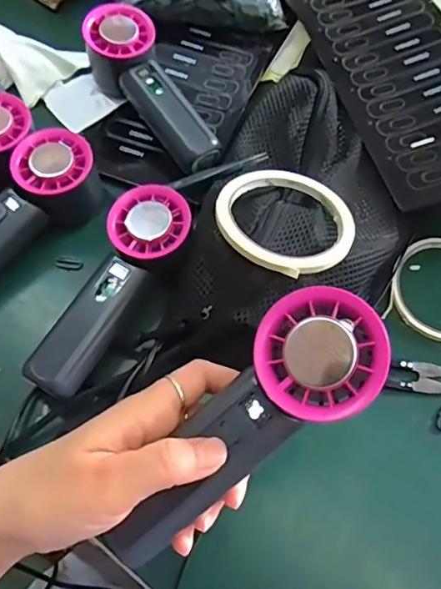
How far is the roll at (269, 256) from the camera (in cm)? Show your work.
Endpoints: (216, 224), (355, 224)
Physical size ≈ 9.6 cm
Apparent size = 355 - 216 = 139 px
Focal length ≈ 540 px
Depth = focal length · physical size / apparent size = 540 · 9.6 / 139 = 37.3 cm
